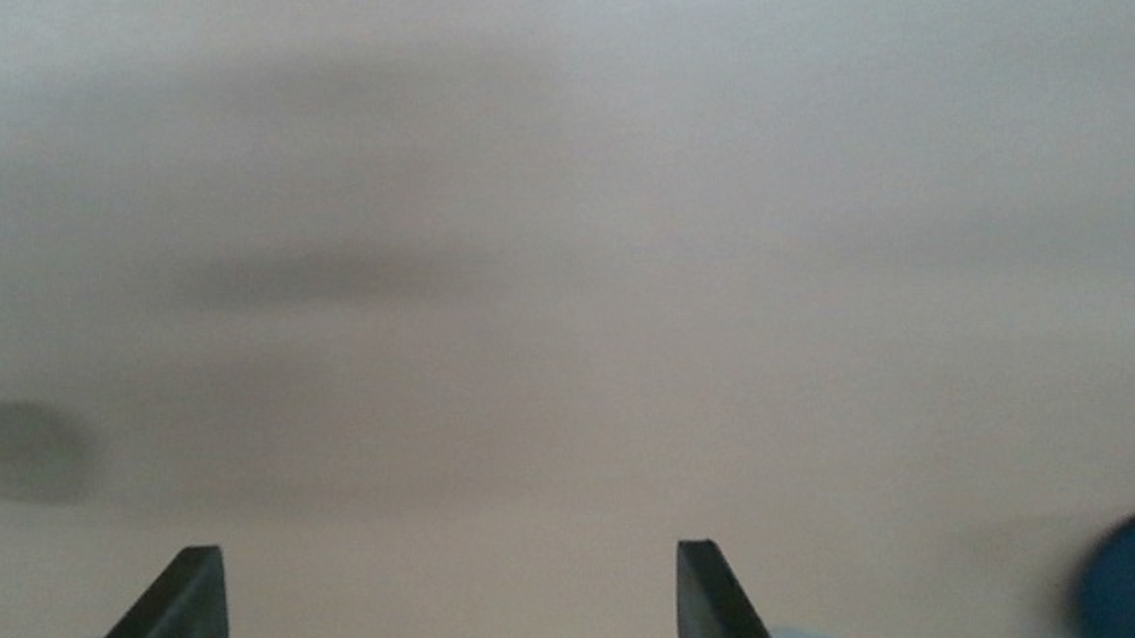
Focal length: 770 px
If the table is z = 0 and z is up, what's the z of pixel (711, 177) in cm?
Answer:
0.0
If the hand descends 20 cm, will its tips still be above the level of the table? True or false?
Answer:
True
